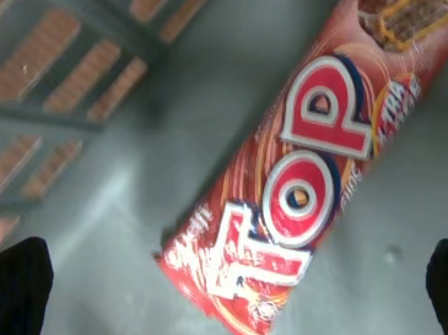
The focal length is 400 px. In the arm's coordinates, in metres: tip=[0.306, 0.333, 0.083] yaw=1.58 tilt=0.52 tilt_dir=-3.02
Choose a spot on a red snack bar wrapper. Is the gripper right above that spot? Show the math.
Red snack bar wrapper: pixel (237, 254)
Where the gripper would land: (241, 225)
Gap right in the image ≈ -0.001 m
Gap up in the image ≈ -0.010 m
Image right, in the arm's axes = (cos(yaw), sin(yaw)) = (cos(1.58), sin(1.58)) = (-0.009, 1.000)
Image up, in the arm's axes = (-sin(yaw), cos(yaw)) = (-1.000, -0.009)
Move = gap right * image right + gap up * image up = -0.001 * (-0.009, 1.000) + (-0.010) * (-1.000, -0.009) = (0.010, -0.001) m
Target = tip + move = (0.306, 0.333) + (0.010, -0.001) = (0.316, 0.332) m
Length of the move = sqrt(0.010^2 + (-0.001)^2) = 0.010 m
Lined up (within 0.02 m)? 0.010 < 0.02, so yes
